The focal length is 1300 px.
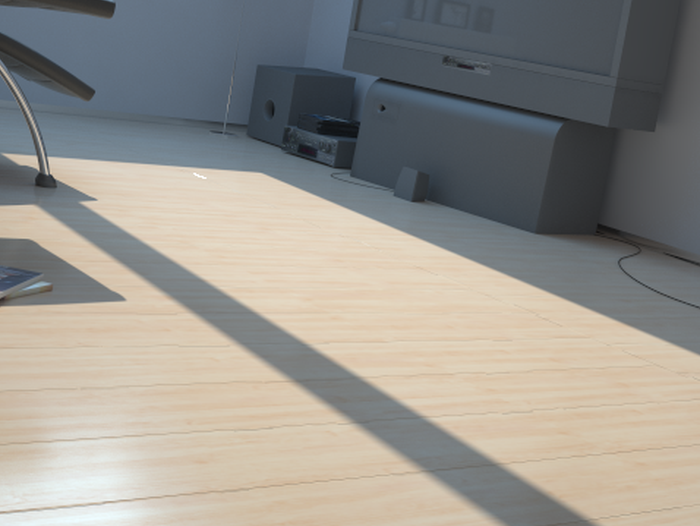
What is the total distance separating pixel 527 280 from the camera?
4284mm

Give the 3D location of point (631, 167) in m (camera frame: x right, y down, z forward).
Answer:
(1.22, -0.41, 5.57)

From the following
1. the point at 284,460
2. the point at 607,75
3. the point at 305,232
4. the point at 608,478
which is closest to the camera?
the point at 284,460

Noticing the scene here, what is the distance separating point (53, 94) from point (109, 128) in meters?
0.46

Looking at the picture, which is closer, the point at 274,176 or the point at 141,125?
the point at 274,176

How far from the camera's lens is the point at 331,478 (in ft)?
7.18

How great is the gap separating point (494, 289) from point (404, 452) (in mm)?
1717

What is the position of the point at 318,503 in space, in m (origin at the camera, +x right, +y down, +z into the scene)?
(-0.05, 0.37, 2.07)

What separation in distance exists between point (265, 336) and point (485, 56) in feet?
9.62

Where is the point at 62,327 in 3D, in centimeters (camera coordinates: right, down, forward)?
(-62, 14, 282)

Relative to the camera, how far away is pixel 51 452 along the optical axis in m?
2.10

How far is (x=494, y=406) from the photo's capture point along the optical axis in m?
2.76

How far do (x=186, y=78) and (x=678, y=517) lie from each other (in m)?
5.38

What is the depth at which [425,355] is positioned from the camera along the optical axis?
3.09 metres

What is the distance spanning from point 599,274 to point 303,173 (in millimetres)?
1873

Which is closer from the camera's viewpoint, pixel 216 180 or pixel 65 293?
pixel 65 293

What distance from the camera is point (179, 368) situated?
105 inches

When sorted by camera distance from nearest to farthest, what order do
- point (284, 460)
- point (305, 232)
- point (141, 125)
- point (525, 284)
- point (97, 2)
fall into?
point (284, 460), point (97, 2), point (525, 284), point (305, 232), point (141, 125)

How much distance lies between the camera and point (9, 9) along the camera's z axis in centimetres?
657

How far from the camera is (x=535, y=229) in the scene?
5.37 meters

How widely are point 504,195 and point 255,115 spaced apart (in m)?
2.13

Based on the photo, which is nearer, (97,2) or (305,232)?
(97,2)

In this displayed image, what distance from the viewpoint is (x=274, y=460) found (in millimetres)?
2226
